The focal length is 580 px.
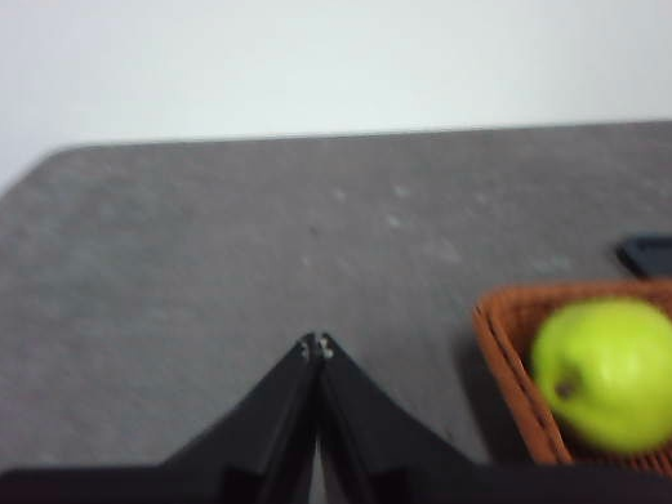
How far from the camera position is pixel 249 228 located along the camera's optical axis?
1.833ft

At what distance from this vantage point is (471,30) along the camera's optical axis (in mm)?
738

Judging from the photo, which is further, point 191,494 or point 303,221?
point 303,221

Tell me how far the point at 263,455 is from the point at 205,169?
0.643 metres

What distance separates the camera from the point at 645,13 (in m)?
0.741

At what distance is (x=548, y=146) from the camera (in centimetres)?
73.5

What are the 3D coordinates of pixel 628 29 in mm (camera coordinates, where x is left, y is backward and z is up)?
(-370, -750, 283)

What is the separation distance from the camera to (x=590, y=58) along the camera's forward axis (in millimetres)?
766

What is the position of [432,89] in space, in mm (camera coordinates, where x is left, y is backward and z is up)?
(-127, -772, 215)

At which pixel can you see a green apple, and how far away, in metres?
(614, 374), 0.265 metres

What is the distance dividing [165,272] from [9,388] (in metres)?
0.152

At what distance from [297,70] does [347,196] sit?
0.228 meters

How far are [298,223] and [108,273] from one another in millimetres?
178

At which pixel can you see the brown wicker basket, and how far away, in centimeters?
(501, 339), 30.2 centimeters

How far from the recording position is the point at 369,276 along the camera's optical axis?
480 millimetres

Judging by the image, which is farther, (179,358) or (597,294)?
(179,358)

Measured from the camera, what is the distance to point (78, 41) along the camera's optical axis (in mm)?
713

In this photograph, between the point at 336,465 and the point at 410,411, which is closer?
the point at 336,465

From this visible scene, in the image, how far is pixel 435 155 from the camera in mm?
718
